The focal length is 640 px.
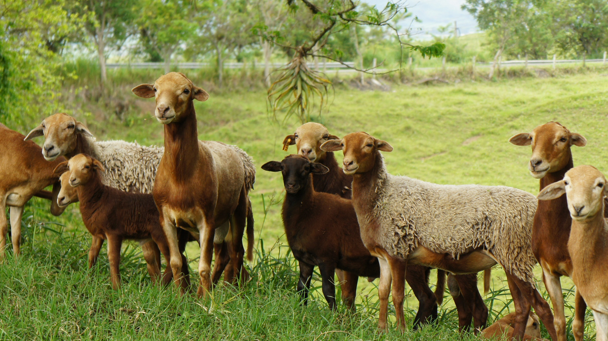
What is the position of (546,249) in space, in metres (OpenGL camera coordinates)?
(1.82, -0.59, -4.79)

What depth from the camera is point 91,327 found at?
5.03 meters

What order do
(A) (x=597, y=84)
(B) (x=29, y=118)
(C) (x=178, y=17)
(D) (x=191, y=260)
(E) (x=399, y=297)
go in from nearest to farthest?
(E) (x=399, y=297)
(D) (x=191, y=260)
(B) (x=29, y=118)
(A) (x=597, y=84)
(C) (x=178, y=17)

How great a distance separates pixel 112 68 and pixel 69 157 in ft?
75.5

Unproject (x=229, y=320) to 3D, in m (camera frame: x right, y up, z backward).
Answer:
(-0.58, -1.18, -5.07)

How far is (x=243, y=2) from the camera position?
30.5m

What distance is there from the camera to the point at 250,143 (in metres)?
22.8

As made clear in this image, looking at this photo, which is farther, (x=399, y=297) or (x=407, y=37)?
(x=407, y=37)

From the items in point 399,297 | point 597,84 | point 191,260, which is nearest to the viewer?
point 399,297

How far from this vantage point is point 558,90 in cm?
2412

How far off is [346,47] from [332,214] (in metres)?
25.8

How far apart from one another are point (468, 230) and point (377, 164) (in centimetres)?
103

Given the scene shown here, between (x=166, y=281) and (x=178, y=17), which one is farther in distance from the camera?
(x=178, y=17)

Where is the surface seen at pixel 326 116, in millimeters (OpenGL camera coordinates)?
(861, 2074, -24621)

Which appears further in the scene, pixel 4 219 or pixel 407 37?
pixel 407 37

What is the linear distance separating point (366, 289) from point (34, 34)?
9.31 meters

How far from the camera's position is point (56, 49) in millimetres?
25334

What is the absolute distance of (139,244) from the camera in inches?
317

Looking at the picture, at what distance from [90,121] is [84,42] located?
624 centimetres

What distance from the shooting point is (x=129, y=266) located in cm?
711

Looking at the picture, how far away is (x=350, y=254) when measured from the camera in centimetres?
613

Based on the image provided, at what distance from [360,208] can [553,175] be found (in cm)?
172

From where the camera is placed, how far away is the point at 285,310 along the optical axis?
552 centimetres
